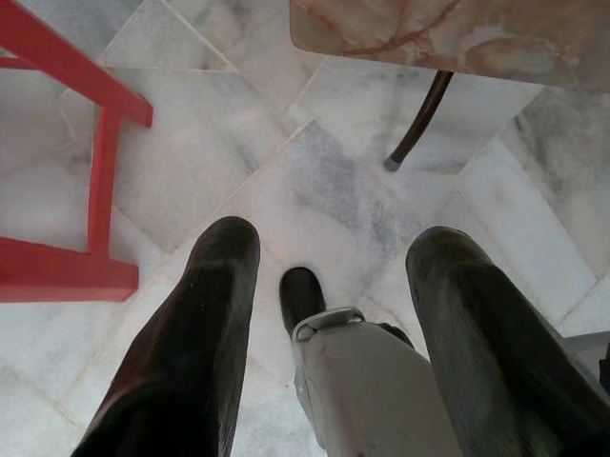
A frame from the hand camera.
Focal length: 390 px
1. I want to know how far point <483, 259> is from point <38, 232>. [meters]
0.723 m or so.
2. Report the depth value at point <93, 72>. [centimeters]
Point <93, 72> sits about 49.4 cm away.
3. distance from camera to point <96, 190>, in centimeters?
52.4 cm.
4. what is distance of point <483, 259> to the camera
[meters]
Approximately 0.083 m.
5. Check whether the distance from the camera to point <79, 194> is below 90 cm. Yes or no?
yes
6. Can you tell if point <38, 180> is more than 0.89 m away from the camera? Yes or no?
no
